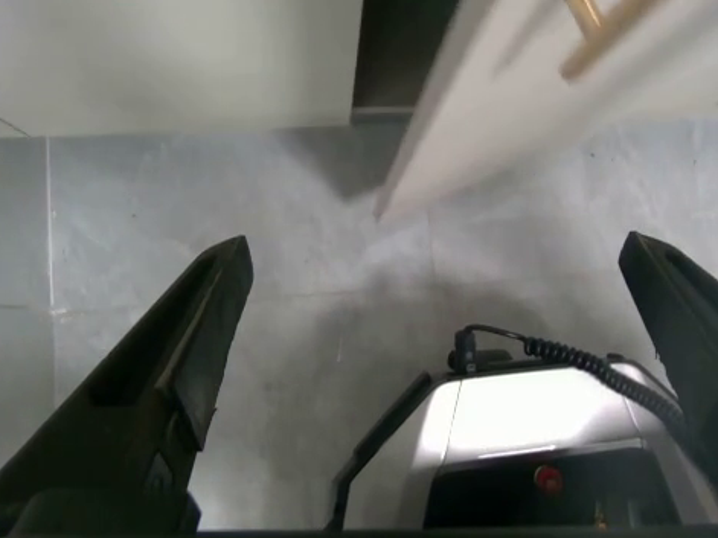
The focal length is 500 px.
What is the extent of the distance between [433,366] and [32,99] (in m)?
0.58

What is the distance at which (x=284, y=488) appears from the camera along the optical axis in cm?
72.0

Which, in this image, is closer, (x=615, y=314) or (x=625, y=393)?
(x=625, y=393)

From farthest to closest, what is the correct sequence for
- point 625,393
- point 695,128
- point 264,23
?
1. point 695,128
2. point 625,393
3. point 264,23

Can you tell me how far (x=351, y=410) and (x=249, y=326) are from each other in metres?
0.19

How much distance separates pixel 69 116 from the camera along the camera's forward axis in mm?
539

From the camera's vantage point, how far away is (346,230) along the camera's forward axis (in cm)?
74.3

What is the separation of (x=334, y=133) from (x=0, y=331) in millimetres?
486

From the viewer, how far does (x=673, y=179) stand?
0.78 meters

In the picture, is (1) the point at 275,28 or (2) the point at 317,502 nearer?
(1) the point at 275,28

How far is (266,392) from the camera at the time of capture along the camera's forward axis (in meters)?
0.72

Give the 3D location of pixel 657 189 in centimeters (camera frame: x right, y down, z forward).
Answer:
(49.7, -13.2, 78.2)

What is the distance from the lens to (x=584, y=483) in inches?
19.81

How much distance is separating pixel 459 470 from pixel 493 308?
309 millimetres

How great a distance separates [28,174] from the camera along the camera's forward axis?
65.6 centimetres

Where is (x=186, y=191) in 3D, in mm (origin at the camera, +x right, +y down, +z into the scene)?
(-242, -110, 725)

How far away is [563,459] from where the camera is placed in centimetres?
50.6

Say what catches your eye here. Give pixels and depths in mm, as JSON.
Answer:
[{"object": "floor", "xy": [298, 223], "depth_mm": 737}]
